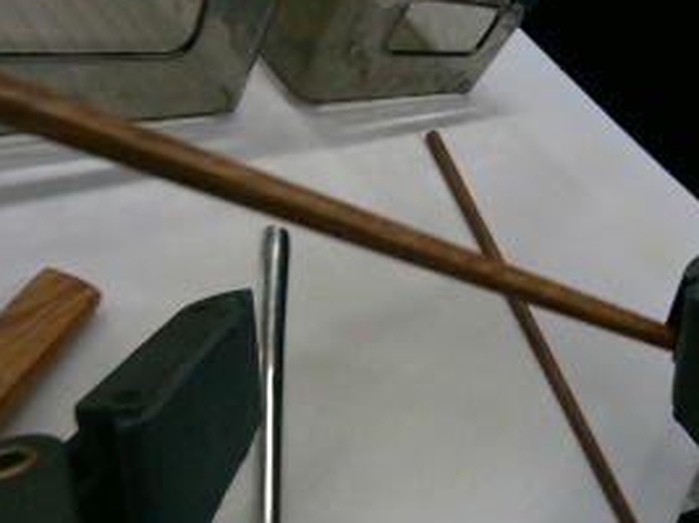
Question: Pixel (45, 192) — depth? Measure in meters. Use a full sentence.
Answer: The depth of pixel (45, 192) is 0.187 meters.

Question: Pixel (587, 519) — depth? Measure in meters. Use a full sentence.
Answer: The depth of pixel (587, 519) is 0.192 meters.

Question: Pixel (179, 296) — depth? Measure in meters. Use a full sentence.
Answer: The depth of pixel (179, 296) is 0.183 meters.

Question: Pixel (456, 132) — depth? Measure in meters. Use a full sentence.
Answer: The depth of pixel (456, 132) is 0.326 meters.

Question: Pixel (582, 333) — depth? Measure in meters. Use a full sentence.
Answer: The depth of pixel (582, 333) is 0.259 meters.

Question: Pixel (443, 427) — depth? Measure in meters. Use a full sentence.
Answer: The depth of pixel (443, 427) is 0.192 meters.

